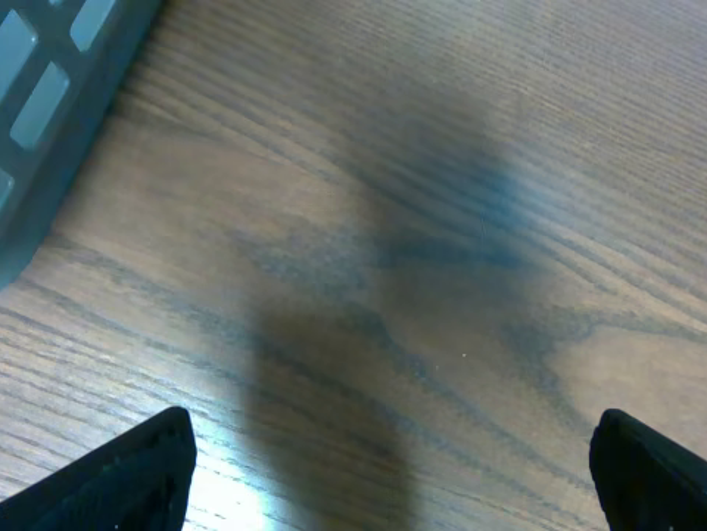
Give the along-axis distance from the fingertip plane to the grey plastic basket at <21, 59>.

~7.2 centimeters

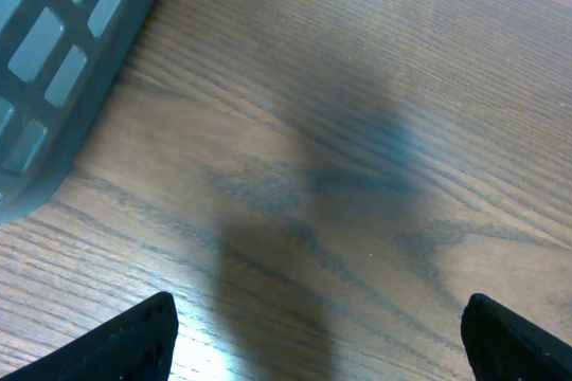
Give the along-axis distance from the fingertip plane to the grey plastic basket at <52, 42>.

~7.2 centimeters

